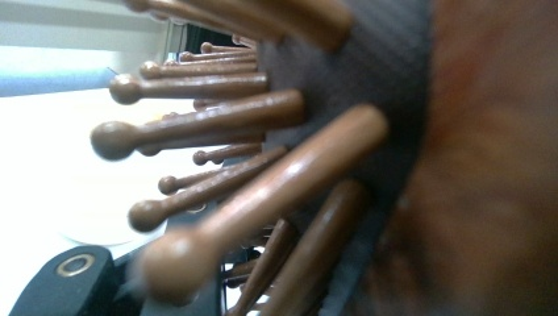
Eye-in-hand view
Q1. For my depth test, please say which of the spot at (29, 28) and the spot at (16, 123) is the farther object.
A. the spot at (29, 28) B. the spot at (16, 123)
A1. A.

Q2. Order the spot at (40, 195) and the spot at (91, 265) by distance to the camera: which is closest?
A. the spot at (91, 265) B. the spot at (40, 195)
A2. A.

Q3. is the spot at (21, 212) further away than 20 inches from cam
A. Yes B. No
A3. B.

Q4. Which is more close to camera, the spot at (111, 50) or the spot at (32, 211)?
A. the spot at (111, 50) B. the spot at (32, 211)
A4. B.

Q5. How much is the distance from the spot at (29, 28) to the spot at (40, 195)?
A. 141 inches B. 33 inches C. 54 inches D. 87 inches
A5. C.

